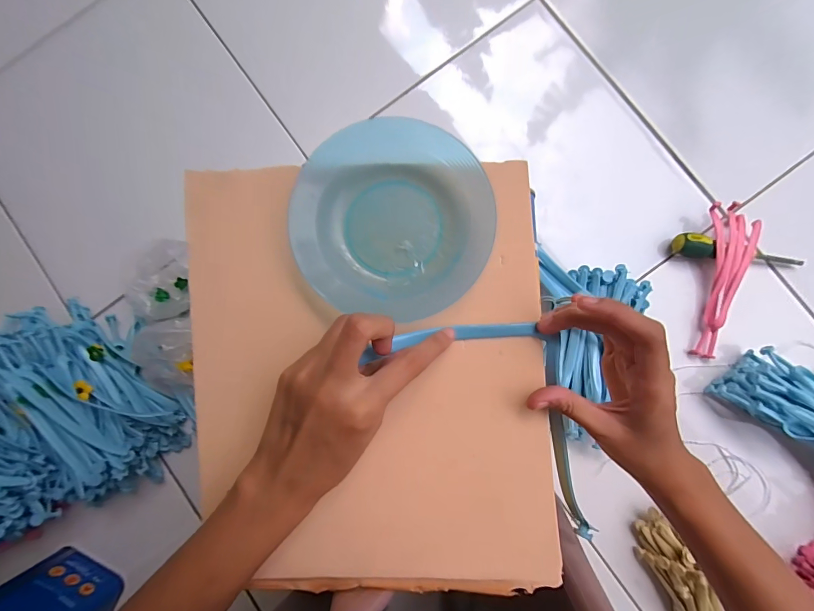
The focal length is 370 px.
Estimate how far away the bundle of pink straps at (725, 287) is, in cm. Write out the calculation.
Opposite edges: (735, 202), (712, 358)
Actual size parallel to the image plane ≈ 20.3 cm
Size in the image = √((735 − 712)² + (358 − 202)²) = 158 px
Depth = focal length × actual size / size in the image = 370 × 20.3 / 158 = 47.5 cm
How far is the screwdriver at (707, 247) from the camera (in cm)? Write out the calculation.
Opposite edges: (668, 249), (802, 260)
Actual size parallel to the image plane ≈ 17.4 cm
Size in the image = √((802 − 668)² + (260 − 249)²) = 134 px
Depth = focal length × actual size / size in the image = 370 × 17.4 / 134 = 48.0 cm
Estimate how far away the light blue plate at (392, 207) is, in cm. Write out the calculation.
Opposite edges: (288, 220), (496, 220)
Actual size parallel to the image plane ≈ 13.9 cm
Size in the image = 496 − 288 = 208 px
Depth = focal length × actual size / size in the image = 370 × 13.9 / 208 = 24.7 cm
